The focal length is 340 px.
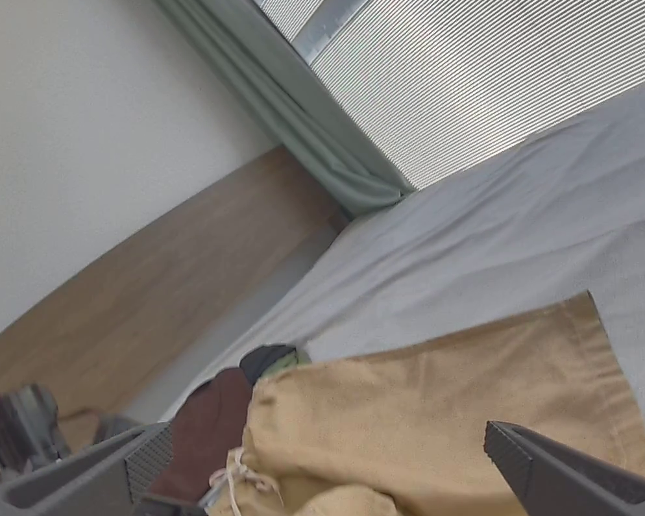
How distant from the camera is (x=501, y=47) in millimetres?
875

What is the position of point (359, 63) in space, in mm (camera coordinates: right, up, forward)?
(137, 736, 1158)

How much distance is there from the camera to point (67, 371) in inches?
30.49

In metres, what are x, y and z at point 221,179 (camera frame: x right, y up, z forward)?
(-0.387, 0.301, 1.241)

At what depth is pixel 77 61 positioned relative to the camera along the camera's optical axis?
105.1 centimetres

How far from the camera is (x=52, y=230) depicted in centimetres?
89.1

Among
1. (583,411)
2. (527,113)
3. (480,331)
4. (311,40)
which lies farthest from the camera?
(311,40)

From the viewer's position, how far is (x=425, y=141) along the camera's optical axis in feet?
3.913

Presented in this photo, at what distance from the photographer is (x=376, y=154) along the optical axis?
4.141ft

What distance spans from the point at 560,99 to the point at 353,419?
1.108 metres

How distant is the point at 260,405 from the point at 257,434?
7.2cm

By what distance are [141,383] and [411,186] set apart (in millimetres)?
1180

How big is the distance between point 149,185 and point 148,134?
225mm

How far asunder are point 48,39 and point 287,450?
5.543 ft

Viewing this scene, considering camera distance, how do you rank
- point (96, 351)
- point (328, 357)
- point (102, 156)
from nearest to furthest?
point (328, 357)
point (96, 351)
point (102, 156)

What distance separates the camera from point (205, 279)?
1.092 m

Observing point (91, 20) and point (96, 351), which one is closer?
point (96, 351)

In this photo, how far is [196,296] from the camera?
105.9cm

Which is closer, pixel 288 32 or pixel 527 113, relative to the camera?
pixel 527 113

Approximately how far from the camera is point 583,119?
0.687 meters

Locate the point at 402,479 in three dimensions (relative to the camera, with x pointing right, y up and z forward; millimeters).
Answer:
(59, -163, 216)

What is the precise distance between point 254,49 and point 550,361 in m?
1.405

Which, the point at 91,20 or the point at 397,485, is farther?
the point at 91,20
